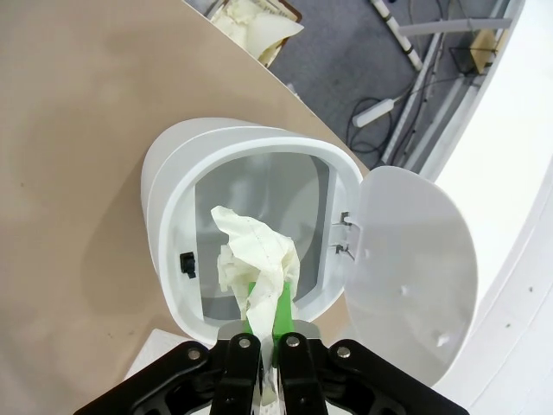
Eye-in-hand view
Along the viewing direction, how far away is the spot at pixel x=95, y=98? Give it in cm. 21.4
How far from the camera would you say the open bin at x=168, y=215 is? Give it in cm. 14.1
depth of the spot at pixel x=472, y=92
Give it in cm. 172.8
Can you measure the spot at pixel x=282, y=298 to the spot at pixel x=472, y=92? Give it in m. 2.259
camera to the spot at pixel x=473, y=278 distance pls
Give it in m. 0.098
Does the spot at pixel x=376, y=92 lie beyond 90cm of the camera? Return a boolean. True
